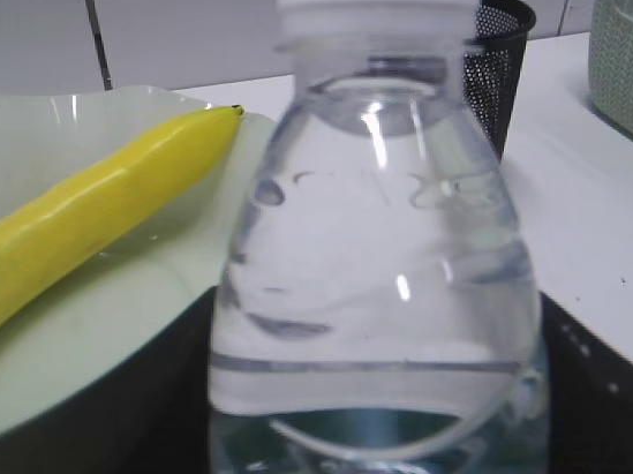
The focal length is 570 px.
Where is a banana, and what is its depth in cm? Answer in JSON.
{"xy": [54, 232], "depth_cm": 22.5}
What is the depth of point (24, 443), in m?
0.066
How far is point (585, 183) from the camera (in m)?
0.329
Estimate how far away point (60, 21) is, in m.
0.360
